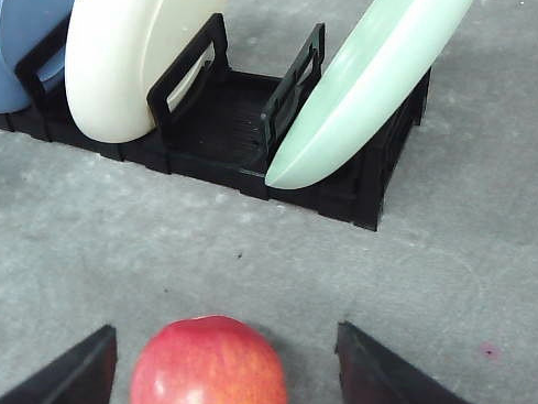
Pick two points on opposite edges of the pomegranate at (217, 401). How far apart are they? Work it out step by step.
Actual size ≈ 7.5 cm
Edges: (130, 401), (286, 401)
Size in pixels = 286 − 130 = 156 px
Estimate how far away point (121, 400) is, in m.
0.30
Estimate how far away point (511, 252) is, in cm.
30.8
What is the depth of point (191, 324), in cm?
25.0
